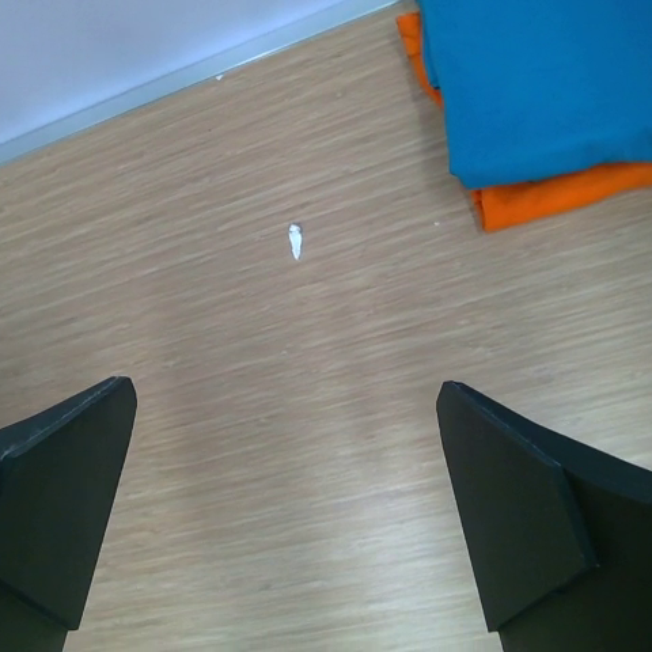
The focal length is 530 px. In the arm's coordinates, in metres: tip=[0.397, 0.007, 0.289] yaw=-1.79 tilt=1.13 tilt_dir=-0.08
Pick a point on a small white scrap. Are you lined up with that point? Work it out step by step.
Small white scrap: pixel (294, 227)
Spot straight below the gripper: (388, 430)
Error right in the picture ≈ -0.073 m
Error up in the picture ≈ 0.170 m
Picture right, in the arm's axes = (cos(yaw), sin(yaw)) = (cos(-1.79), sin(-1.79)) = (-0.217, -0.976)
Picture up, in the arm's axes = (-sin(yaw), cos(yaw)) = (0.976, -0.217)
Move = error right × picture right + error up × picture up = -0.073 × (-0.217, -0.976) + 0.170 × (0.976, -0.217) = (0.182, 0.034) m
New position = tip + move = (0.397, 0.007) + (0.182, 0.034) = (0.579, 0.041) m
Length of the move = √(0.182² + 0.034²) = 0.185 m
Lined up (within 0.02 m)? 0.185 ≥ 0.02, so no
